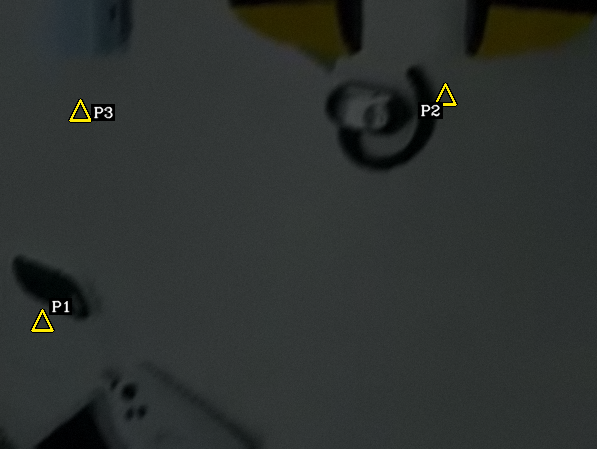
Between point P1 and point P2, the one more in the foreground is point P2.
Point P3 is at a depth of 28.4 cm.
